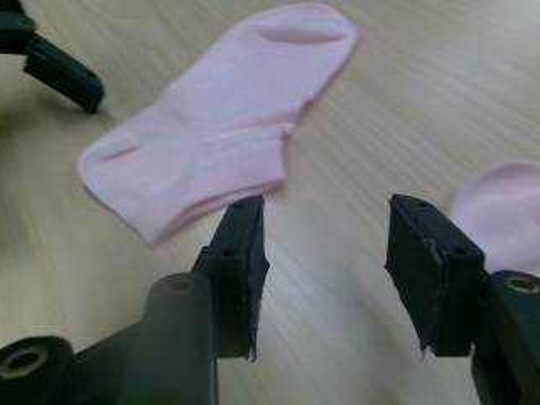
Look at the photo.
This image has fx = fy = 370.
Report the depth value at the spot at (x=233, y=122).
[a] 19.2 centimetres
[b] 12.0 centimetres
[a] 19.2 centimetres
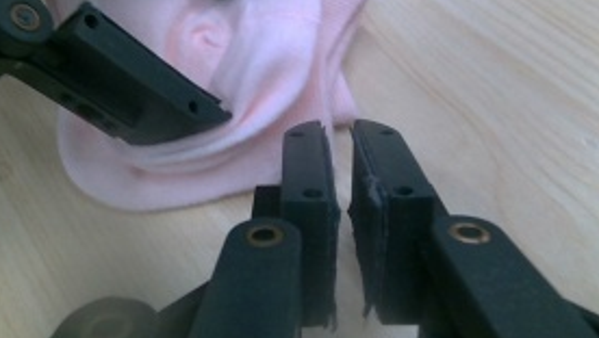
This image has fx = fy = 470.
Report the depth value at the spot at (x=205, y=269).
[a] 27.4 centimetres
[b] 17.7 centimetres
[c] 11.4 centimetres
[c] 11.4 centimetres
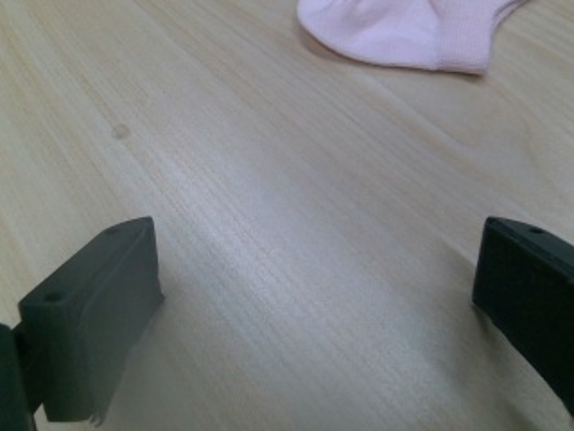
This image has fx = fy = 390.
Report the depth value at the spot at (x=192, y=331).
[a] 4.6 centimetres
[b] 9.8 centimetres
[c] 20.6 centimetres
[b] 9.8 centimetres
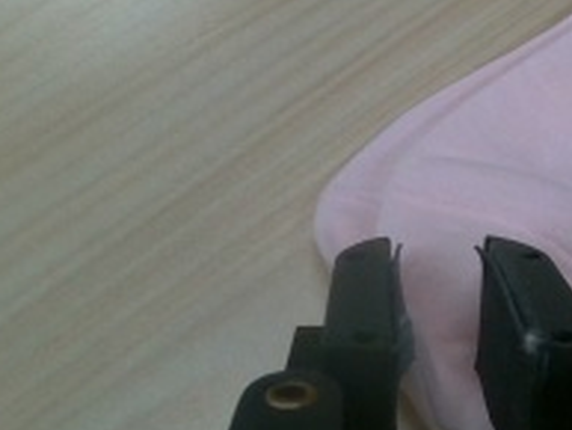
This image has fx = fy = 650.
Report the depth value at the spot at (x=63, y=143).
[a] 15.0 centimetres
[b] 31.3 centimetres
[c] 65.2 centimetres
[a] 15.0 centimetres
